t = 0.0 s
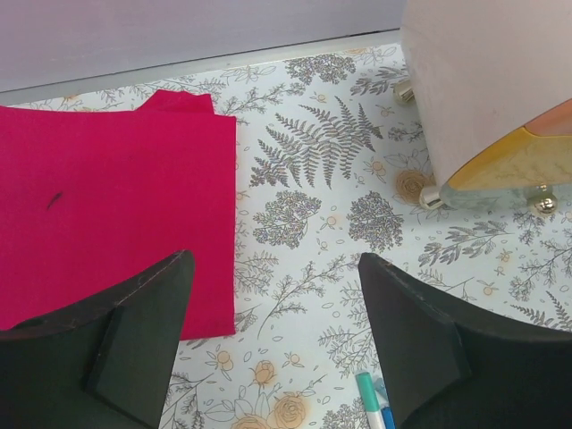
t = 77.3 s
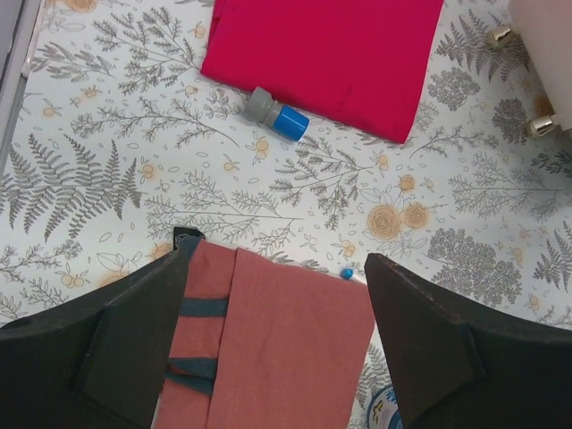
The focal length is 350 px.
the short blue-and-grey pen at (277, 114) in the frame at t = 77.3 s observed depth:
35 cm
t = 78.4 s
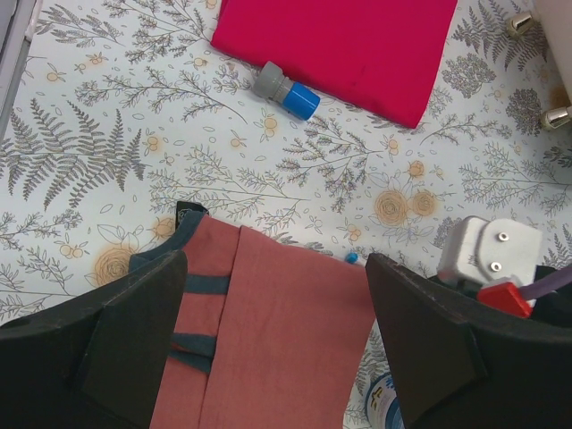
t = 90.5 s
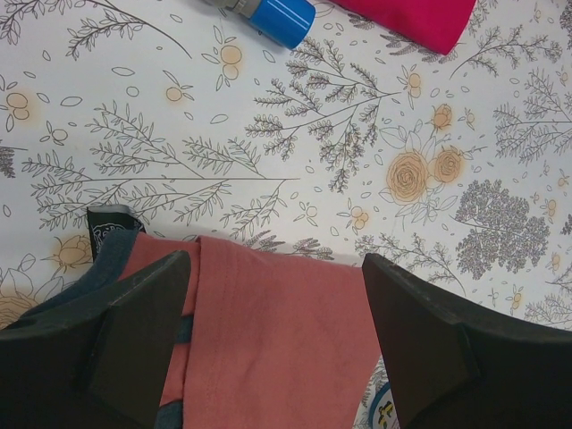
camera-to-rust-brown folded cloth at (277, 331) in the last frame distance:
23 cm
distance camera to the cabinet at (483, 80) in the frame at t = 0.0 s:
22 cm
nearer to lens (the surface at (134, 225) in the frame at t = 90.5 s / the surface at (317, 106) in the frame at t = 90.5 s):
The surface at (134, 225) in the frame at t = 90.5 s
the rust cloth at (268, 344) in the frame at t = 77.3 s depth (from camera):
32 cm
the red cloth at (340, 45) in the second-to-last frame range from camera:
37 cm
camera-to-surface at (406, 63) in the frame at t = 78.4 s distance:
38 cm
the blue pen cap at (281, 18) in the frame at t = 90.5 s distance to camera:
20 cm
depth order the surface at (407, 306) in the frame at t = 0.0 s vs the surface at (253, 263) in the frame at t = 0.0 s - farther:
The surface at (253, 263) in the frame at t = 0.0 s
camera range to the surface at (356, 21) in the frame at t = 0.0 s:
42 cm
